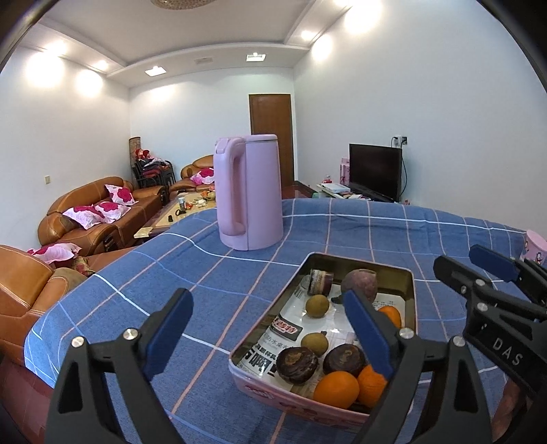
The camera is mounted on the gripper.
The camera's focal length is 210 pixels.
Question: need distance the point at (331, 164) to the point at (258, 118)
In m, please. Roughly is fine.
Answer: Approximately 2.0 m.

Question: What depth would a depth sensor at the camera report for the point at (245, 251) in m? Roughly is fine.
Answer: 0.4 m or so.

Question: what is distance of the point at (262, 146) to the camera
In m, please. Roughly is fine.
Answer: The point at (262, 146) sits about 0.3 m away.

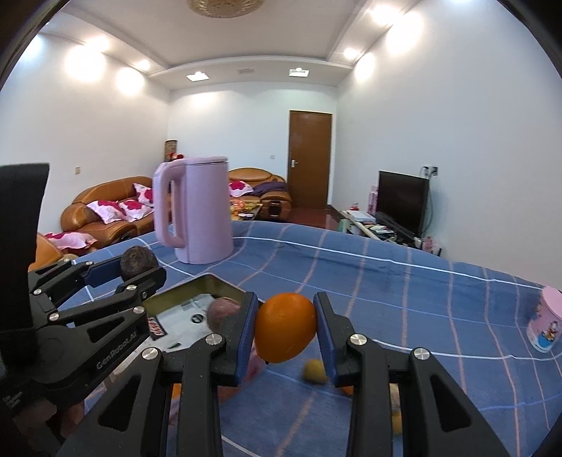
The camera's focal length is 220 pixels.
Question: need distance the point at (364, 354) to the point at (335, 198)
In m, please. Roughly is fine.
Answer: Approximately 4.2 m.

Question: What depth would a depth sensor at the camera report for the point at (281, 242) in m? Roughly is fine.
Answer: 0.5 m or so.

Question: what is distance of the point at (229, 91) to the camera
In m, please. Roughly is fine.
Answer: The point at (229, 91) sits about 3.5 m away.

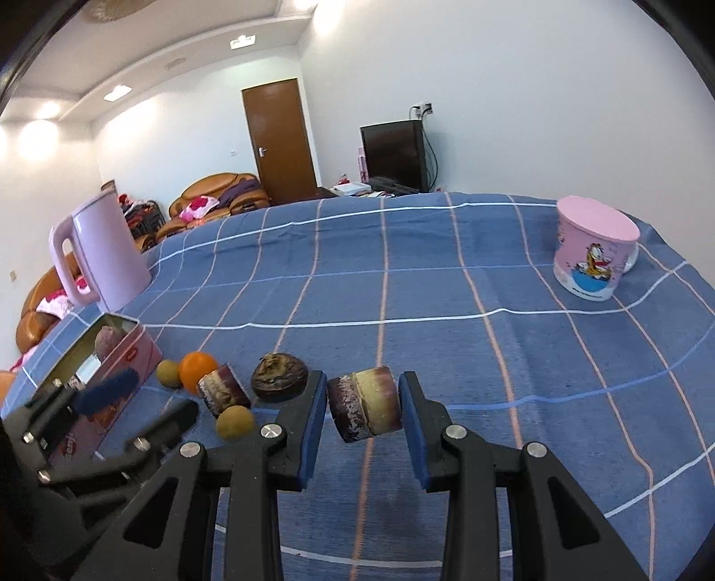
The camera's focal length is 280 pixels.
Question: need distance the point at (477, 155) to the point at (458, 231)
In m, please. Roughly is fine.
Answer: Approximately 1.1 m.

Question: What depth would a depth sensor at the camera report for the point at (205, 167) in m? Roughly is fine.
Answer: 3.2 m or so.

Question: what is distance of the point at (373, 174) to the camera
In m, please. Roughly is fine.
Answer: The point at (373, 174) sits about 1.9 m away.

